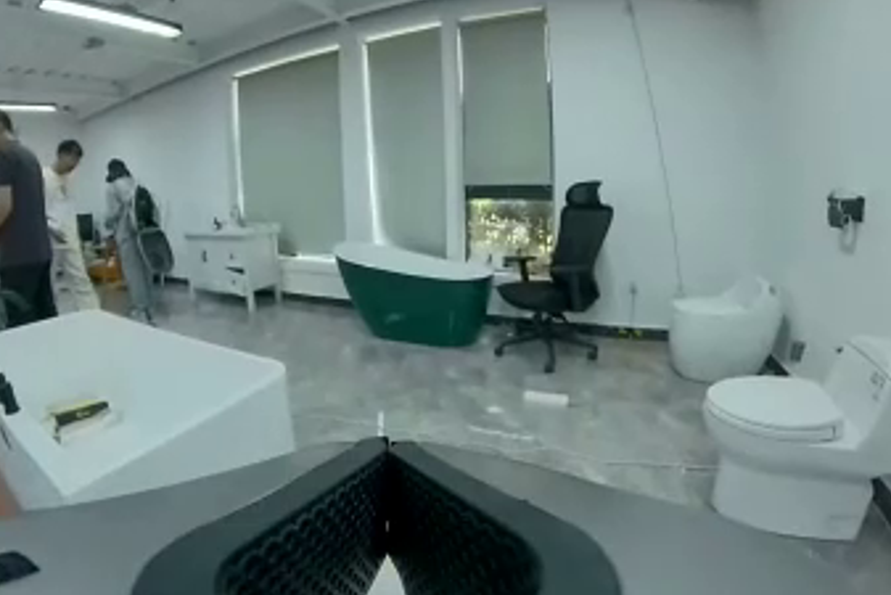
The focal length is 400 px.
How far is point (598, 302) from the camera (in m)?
2.736
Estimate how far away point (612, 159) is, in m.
2.609
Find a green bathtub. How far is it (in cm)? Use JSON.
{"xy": [413, 294], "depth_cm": 266.6}
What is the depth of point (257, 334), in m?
3.019
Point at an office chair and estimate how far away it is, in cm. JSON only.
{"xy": [553, 271], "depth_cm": 230.4}
